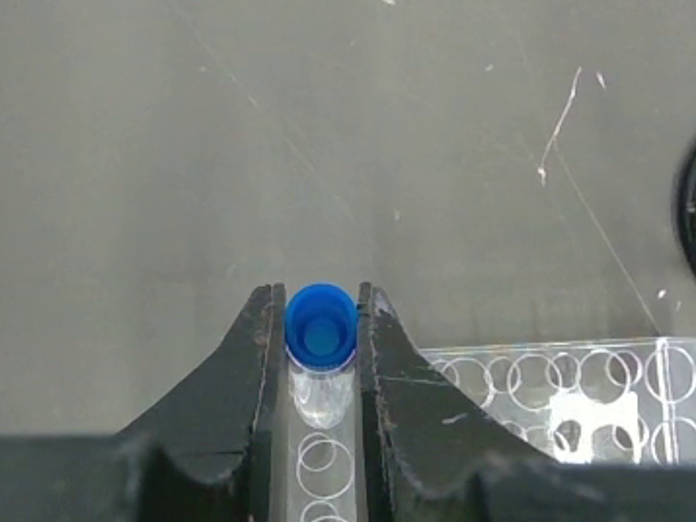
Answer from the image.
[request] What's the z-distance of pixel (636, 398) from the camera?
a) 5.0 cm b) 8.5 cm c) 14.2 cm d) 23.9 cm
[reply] d) 23.9 cm
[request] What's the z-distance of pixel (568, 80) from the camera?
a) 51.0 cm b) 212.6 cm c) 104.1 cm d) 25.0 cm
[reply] d) 25.0 cm
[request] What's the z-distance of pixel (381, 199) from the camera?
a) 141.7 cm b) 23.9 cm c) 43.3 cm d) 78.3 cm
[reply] b) 23.9 cm
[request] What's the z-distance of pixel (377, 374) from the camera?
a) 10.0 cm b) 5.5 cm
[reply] a) 10.0 cm
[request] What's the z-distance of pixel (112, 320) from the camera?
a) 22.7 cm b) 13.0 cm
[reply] a) 22.7 cm
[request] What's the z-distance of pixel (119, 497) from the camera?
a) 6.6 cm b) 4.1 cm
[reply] b) 4.1 cm
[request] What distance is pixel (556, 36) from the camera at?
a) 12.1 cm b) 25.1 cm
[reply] b) 25.1 cm
